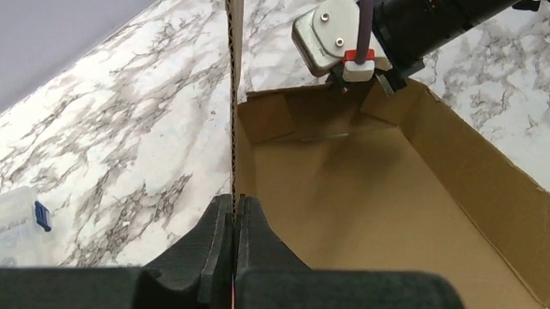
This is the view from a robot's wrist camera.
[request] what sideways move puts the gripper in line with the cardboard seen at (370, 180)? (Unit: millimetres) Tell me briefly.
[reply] 127mm right to line up with the cardboard seen at (370, 180).
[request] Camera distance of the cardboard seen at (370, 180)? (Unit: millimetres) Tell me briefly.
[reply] 379mm, roughly.
